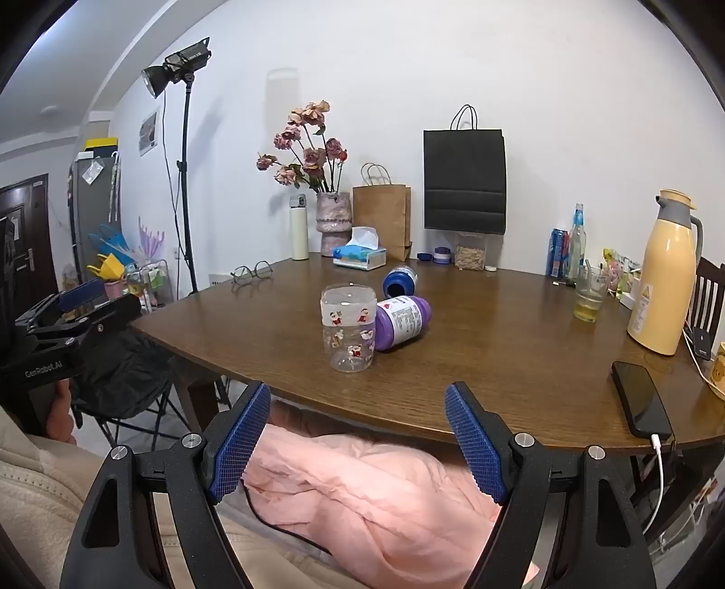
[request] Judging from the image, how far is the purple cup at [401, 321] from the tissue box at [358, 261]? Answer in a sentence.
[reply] Taking depth into account, the purple cup at [401, 321] and the tissue box at [358, 261] are 18.6 in apart.
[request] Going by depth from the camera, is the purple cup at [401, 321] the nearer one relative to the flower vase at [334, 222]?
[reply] yes
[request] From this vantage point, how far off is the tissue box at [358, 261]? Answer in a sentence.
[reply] Relative to the camera, the tissue box at [358, 261] sits at a depth of 31.8 in.
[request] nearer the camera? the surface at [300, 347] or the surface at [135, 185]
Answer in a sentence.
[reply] When the surface at [300, 347] and the surface at [135, 185] are compared by distance to the camera, the closer is the surface at [300, 347].
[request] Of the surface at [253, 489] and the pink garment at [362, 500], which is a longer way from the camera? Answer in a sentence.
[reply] Between the pink garment at [362, 500] and the surface at [253, 489], the one that lies farther from the camera is the surface at [253, 489].
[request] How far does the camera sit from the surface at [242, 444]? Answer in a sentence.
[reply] The estimated depth of the surface at [242, 444] from the camera is 3.0 in.
